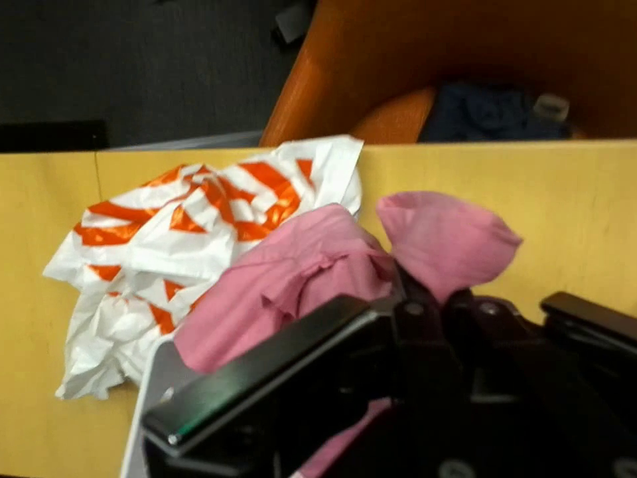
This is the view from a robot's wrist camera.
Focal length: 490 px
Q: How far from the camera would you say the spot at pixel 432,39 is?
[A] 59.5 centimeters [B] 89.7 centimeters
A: A
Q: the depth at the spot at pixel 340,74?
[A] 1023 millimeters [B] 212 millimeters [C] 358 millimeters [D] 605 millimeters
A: D
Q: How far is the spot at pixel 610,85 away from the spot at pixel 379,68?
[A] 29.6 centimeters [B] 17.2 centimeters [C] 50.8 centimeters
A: A
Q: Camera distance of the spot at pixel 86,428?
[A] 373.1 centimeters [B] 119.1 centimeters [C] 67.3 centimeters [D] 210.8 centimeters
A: C
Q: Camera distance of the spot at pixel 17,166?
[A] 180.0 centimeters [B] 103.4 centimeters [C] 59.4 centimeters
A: C
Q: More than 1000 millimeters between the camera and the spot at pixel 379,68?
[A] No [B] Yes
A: A
